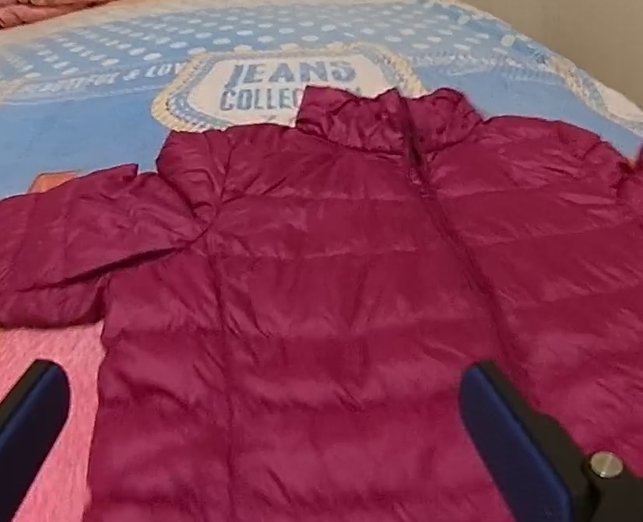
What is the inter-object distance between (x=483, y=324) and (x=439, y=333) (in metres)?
0.028

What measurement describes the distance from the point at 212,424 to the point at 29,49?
94.2 cm

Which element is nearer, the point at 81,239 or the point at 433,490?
the point at 433,490

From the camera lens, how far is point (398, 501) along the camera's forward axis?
0.596 ft

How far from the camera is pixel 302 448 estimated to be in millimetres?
197

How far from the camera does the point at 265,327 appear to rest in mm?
245

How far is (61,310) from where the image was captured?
10.01 inches

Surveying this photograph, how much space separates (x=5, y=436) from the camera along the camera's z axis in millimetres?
70

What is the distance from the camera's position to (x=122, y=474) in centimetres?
18.0

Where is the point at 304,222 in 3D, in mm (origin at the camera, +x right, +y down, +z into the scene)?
(-11, -25, 316)

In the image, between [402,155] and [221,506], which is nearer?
[221,506]

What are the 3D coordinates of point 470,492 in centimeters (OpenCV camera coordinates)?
(6.7, 10.0, 18.2)

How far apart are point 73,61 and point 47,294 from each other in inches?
24.34

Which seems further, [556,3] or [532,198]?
[556,3]

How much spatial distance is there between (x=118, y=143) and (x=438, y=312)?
0.360 meters

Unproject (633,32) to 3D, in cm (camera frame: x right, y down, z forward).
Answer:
(115.4, -77.3, 128.5)

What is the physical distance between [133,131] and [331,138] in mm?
216

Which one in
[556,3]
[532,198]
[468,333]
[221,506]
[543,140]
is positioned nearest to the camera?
[221,506]

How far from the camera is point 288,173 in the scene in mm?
353

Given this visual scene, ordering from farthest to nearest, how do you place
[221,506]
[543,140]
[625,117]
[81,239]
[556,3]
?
1. [556,3]
2. [625,117]
3. [543,140]
4. [81,239]
5. [221,506]

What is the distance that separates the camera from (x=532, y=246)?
304 mm

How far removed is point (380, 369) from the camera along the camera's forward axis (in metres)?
0.226

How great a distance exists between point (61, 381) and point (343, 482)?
5.21 inches
